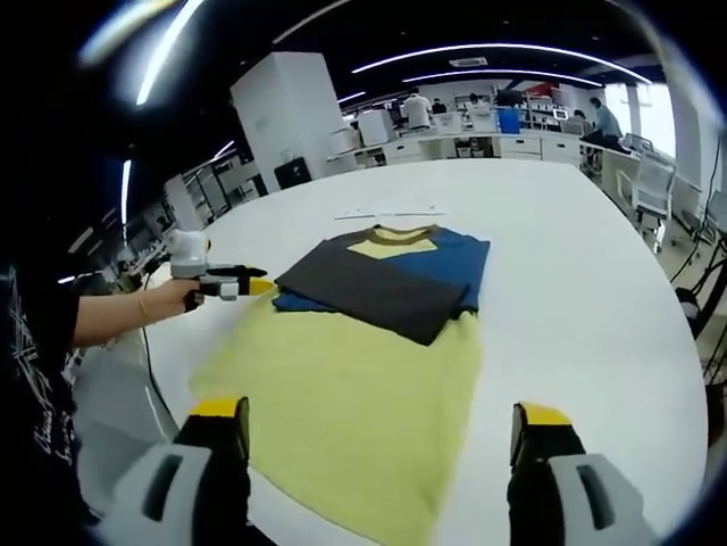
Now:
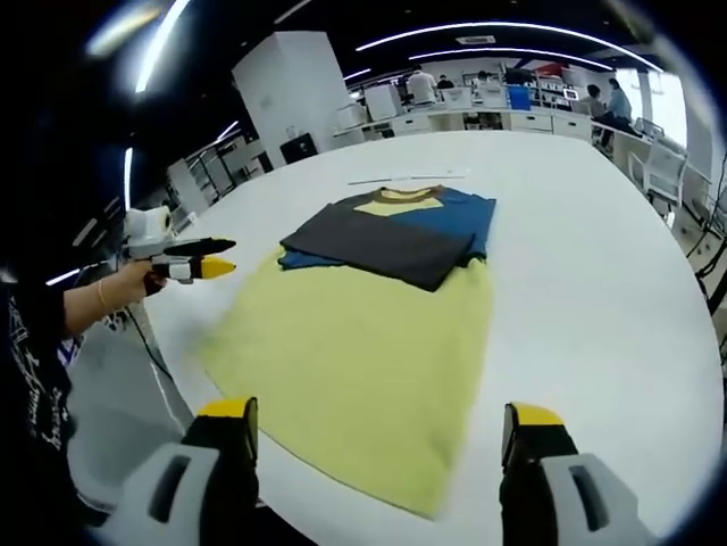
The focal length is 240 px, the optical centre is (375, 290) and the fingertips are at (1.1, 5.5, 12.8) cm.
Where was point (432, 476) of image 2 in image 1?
[415, 518]
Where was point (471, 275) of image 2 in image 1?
[462, 329]
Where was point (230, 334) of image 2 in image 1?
[224, 375]
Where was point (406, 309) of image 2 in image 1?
[399, 364]
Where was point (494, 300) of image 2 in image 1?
[483, 354]
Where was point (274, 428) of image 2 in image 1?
[271, 471]
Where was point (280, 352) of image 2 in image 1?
[272, 396]
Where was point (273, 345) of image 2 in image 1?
[266, 388]
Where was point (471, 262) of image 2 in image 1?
[463, 314]
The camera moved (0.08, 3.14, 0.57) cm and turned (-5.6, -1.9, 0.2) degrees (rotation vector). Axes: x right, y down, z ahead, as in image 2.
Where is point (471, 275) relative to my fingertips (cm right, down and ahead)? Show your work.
Same point in image 1: (462, 329)
Lens distortion: too large to triangulate
Depth ≈ 23.2 cm
Right of the camera ≈ 9.9 cm
Down from the camera ≈ -1.6 cm
Offset = (right, down, depth) - fingertips = (9.9, -1.6, 23.2) - (1.1, 5.5, 12.8) = (8.8, -7.1, 10.4) cm
Would closing now pinch that exact spot? no
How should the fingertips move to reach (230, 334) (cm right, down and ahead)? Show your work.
Same point in image 1: (224, 375)
Lens distortion: too large to triangulate
Depth ≈ 27.8 cm
Right of the camera ≈ -19.8 cm
Down from the camera ≈ 6.0 cm
Offset = (right, down, depth) - fingertips = (-19.8, 6.0, 27.8) - (1.1, 5.5, 12.8) = (-20.9, 0.5, 15.0) cm
Would closing now pinch that exact spot? no
